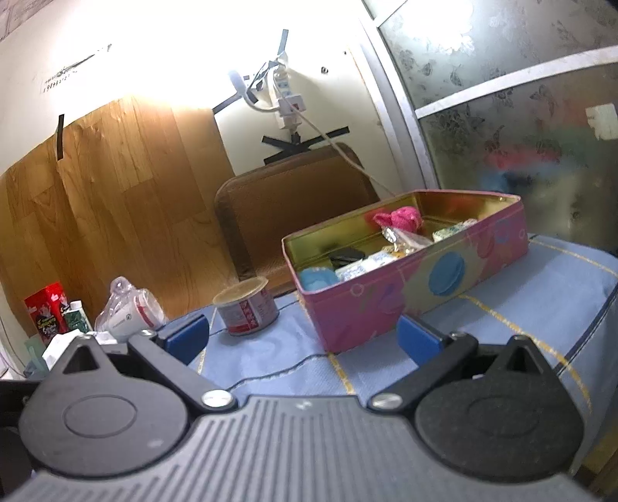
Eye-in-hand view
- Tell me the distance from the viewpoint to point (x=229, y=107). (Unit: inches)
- Somewhere near 23.4 inches.
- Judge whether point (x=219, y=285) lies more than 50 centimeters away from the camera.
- yes
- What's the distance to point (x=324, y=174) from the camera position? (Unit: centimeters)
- Somewhere near 64.0 centimeters.
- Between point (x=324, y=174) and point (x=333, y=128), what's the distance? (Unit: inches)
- 5.4 inches or so.
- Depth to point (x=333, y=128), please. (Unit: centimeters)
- The depth is 67.0 centimeters.
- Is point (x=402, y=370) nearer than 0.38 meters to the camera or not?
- yes
